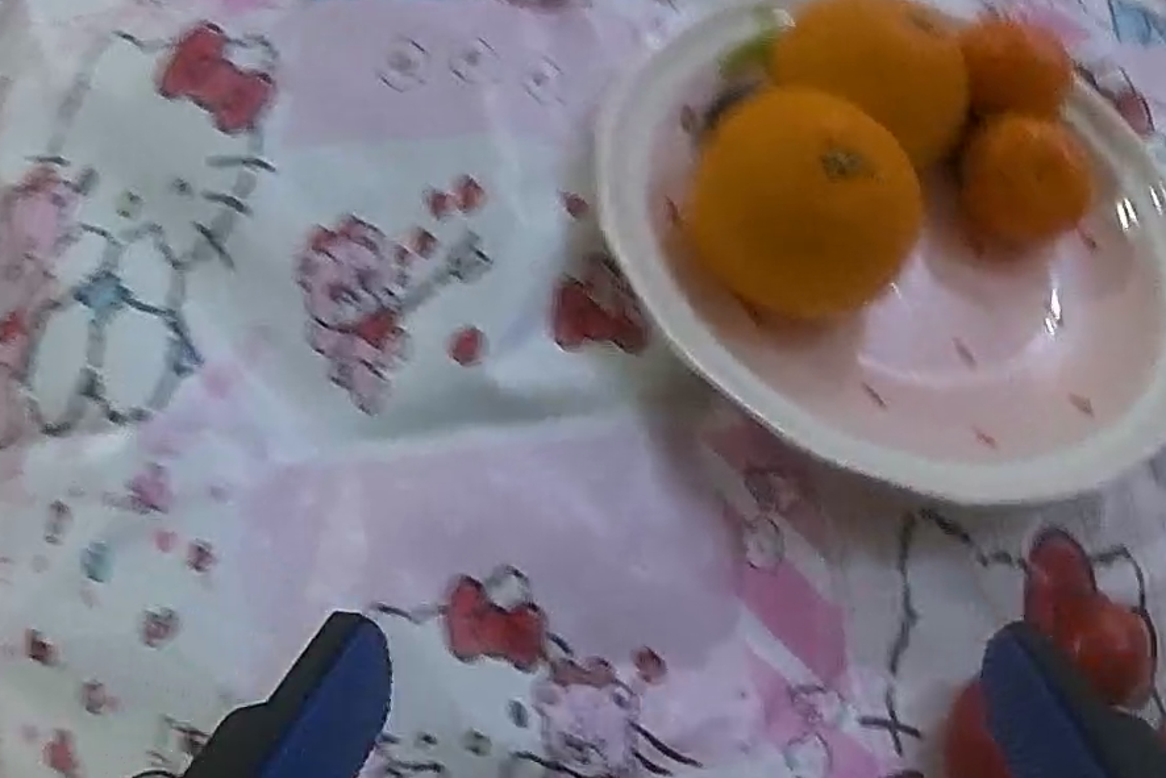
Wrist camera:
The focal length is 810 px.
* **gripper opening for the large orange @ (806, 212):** 5.8 cm
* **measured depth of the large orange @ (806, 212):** 18.7 cm
